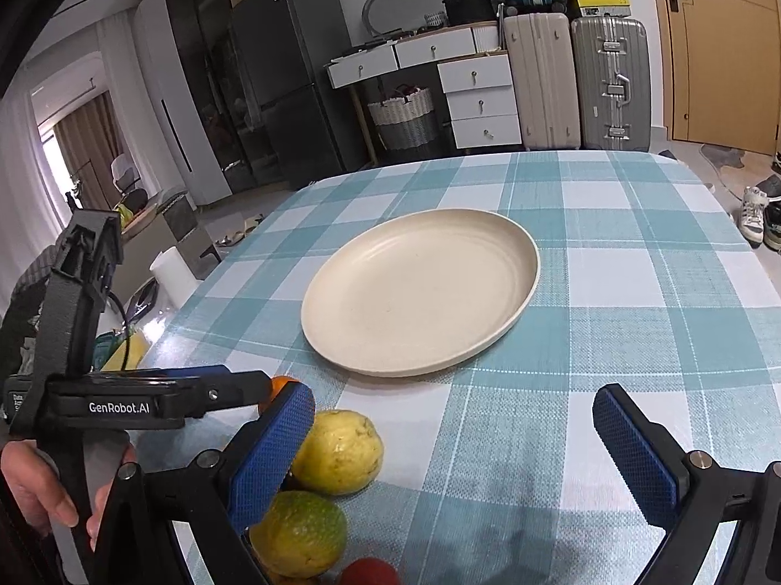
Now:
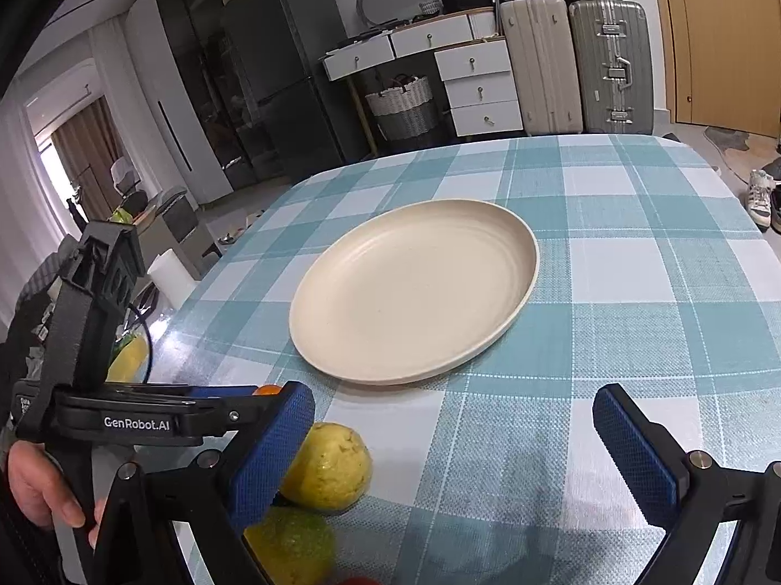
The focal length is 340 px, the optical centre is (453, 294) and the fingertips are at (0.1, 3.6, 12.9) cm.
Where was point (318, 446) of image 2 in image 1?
[333, 431]
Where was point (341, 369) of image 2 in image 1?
[352, 361]
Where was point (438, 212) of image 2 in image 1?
[444, 220]
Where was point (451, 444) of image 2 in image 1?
[457, 432]
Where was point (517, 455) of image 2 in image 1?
[519, 442]
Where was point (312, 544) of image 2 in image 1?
[325, 525]
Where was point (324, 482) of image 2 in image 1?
[340, 463]
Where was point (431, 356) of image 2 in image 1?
[438, 351]
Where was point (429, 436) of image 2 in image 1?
[437, 425]
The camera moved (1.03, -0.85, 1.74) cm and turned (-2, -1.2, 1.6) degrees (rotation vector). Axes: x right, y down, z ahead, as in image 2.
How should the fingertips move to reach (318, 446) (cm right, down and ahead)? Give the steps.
In image 1: (333, 431)
Lens distortion: too large to triangulate
Depth by eye ~ 14.6 cm
Right of the camera ~ -6.7 cm
Down from the camera ~ 7.6 cm
From the fingertips = (right, down, depth) - fingertips = (-6.7, 7.6, 14.6) - (0.1, 3.6, 12.9) = (-6.8, 4.0, 1.7) cm
Between the fingers? no
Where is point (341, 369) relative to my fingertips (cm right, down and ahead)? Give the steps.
In image 1: (352, 361)
Lens distortion: too large to triangulate
Depth by eye ~ 21.7 cm
Right of the camera ~ -7.6 cm
Down from the camera ~ 5.1 cm
From the fingertips = (right, down, depth) - fingertips = (-7.6, 5.1, 21.7) - (0.1, 3.6, 12.9) = (-7.7, 1.5, 8.8) cm
Between the fingers? no
